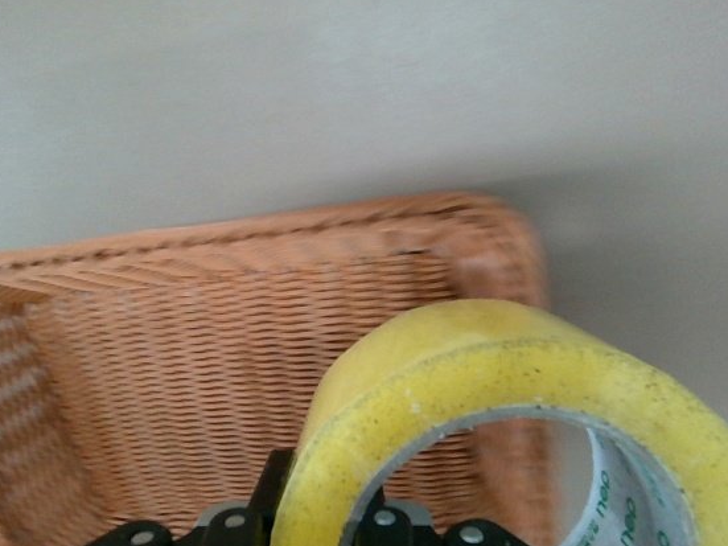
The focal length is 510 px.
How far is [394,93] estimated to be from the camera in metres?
0.26

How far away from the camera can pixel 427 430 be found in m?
0.11

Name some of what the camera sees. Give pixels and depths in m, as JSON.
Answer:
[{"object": "brown basket", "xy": [165, 360], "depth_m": 0.318}]

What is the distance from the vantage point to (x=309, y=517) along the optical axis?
0.11 meters

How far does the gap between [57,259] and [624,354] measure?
9.75 inches

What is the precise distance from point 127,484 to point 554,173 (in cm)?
34.4

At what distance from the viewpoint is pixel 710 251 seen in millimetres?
264

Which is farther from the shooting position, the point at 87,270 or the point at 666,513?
the point at 87,270

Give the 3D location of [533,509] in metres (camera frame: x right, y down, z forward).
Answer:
(0.083, 0.117, 0.250)

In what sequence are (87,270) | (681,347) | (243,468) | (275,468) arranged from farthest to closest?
1. (243,468)
2. (681,347)
3. (87,270)
4. (275,468)

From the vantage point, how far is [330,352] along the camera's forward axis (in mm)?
301

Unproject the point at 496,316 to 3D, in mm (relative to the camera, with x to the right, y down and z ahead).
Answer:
(33, 11, 129)

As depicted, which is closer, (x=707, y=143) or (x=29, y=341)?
(x=707, y=143)

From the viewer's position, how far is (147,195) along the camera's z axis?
0.966 ft

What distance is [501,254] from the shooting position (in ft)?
0.72

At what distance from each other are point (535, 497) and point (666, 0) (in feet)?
0.78

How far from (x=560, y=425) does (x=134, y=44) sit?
0.29 m

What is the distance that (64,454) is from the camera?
13.44 inches
